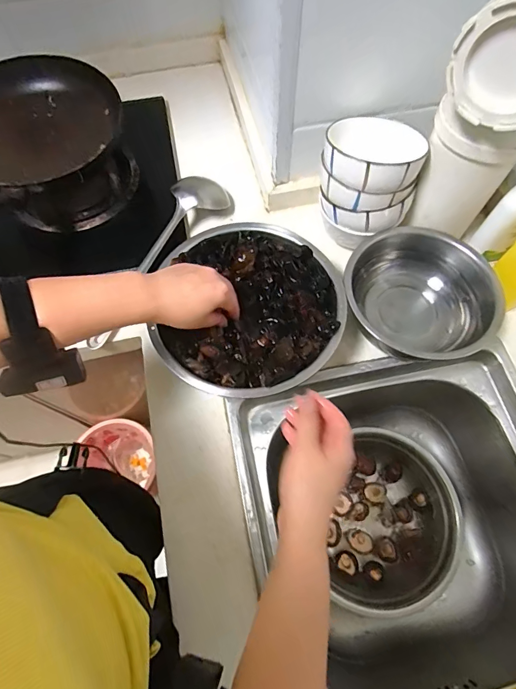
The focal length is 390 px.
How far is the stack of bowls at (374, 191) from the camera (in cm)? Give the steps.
Endpoints: (355, 116), (355, 248)
Real size: about 18.1 cm
Apparent size = 248 - 116 = 132 px
Distance from the camera = focal length * real size / apparent size = 390 * 18.1 / 132 = 53.5 cm
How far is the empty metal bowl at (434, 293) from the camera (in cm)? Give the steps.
Endpoints: (345, 293), (503, 293)
Real size: about 21.6 cm
Apparent size = 503 - 345 = 158 px
Distance from the camera = focal length * real size / apparent size = 390 * 21.6 / 158 = 53.3 cm
